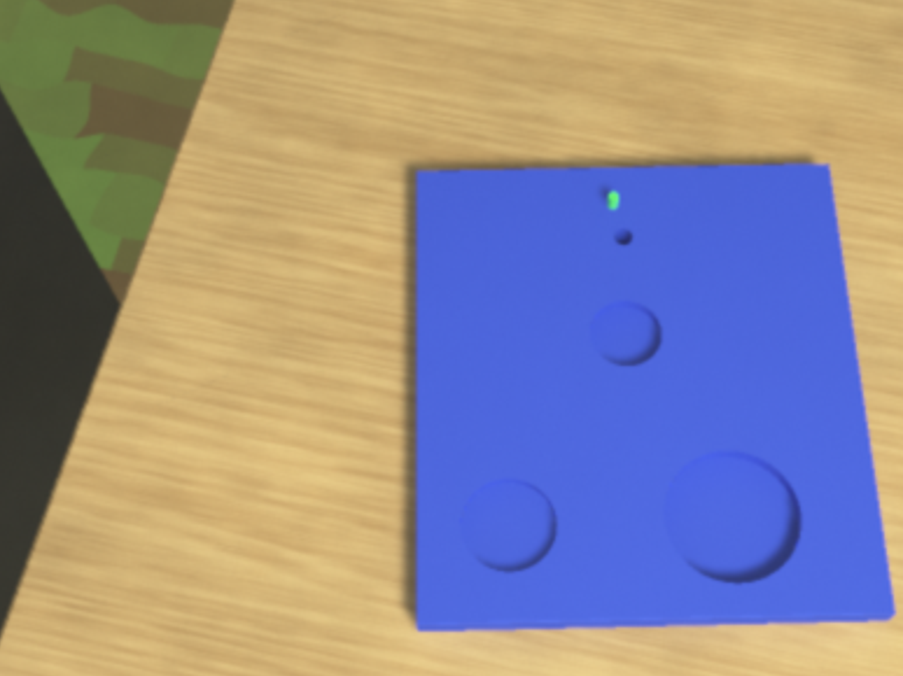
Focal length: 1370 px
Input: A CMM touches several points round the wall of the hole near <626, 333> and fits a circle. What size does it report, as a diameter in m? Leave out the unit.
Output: 0.029
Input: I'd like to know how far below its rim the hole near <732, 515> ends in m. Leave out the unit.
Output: 0.007
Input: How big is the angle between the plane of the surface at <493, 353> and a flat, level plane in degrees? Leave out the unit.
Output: 0
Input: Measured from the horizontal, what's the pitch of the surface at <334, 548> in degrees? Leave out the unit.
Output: 0
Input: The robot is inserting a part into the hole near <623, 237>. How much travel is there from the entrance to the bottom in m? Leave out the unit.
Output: 0.011
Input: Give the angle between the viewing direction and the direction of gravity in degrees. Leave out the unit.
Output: 25
